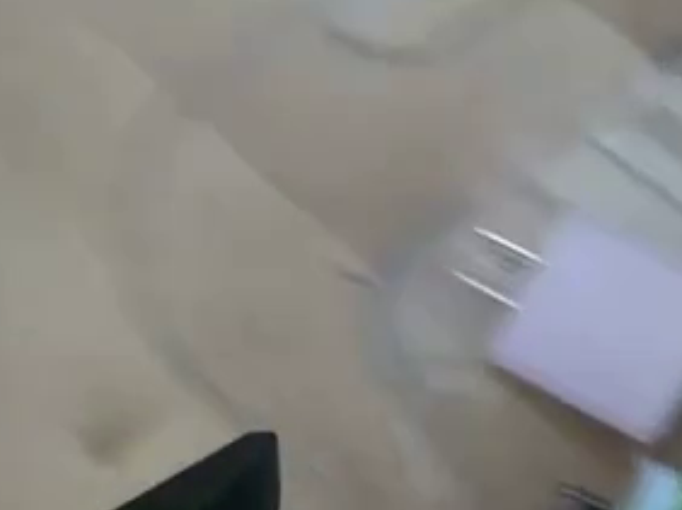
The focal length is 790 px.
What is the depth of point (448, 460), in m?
0.210
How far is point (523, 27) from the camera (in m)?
0.212
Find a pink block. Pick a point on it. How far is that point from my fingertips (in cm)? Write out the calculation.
Where the fingertips would meet: pixel (498, 465), depth ≈ 10.9 cm
Pink block: pixel (605, 337), depth ≈ 17.8 cm
Ahead = object depth - fingertip depth = 17.8 - 10.9 = 6.9 cm
Right of the fingertips ≈ 3.1 cm
Down from the fingertips ≈ -1.7 cm
Distance = sqrt(ahead^2 + right^2 + down^2) = sqrt(6.9^2 + 3.1^2 + (-1.7)^2) = 7.8 cm
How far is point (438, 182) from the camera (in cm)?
21.4
